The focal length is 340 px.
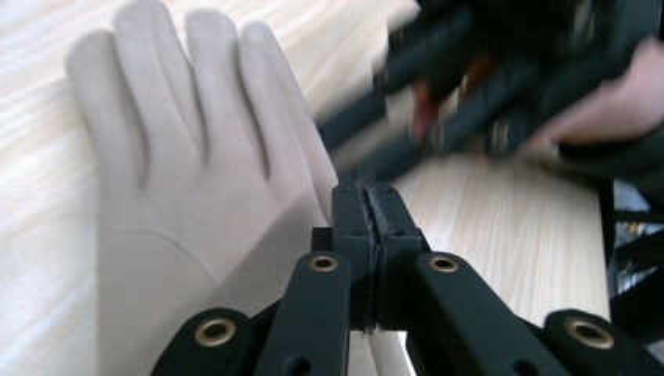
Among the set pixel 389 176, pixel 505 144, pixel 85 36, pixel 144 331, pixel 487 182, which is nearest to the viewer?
pixel 144 331

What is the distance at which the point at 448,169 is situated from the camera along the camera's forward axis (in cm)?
21.4

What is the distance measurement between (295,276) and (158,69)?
13.2 centimetres

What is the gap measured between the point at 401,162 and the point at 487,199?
9.9 cm

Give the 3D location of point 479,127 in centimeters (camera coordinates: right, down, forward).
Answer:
(5.6, -2.3, 12.8)

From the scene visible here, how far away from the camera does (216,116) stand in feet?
0.478

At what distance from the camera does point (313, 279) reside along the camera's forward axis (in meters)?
0.067

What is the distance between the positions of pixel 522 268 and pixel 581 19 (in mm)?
131

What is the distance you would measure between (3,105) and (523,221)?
27.3 cm

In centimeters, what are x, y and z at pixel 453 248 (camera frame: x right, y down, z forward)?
(6.5, 3.2, 18.3)

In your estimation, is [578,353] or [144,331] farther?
[144,331]

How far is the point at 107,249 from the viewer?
0.106 m

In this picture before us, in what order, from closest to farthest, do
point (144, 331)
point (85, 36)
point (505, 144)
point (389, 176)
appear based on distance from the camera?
point (144, 331) → point (505, 144) → point (389, 176) → point (85, 36)

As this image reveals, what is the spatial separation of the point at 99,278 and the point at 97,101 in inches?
3.03

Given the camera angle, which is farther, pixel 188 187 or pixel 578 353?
pixel 188 187

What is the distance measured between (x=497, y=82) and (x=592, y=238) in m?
0.171

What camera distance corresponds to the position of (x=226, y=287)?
4.34 inches

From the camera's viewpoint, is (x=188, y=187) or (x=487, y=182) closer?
(x=188, y=187)

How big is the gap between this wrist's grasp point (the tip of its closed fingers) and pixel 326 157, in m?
0.046

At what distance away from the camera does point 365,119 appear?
0.160 m

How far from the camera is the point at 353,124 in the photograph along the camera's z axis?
15.9cm

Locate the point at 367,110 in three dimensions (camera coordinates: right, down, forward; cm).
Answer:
(1.6, -3.6, 15.8)

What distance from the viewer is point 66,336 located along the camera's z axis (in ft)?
0.357

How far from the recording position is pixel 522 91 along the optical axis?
0.126m

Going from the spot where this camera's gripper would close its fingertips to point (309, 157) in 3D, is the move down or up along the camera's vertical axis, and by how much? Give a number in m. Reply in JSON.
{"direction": "up", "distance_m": 0.020}

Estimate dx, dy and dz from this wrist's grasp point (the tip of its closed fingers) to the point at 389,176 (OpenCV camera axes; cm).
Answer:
(1.5, -1.3, 3.2)

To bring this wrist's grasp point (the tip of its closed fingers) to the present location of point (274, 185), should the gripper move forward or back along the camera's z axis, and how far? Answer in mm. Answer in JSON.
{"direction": "forward", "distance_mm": 20}
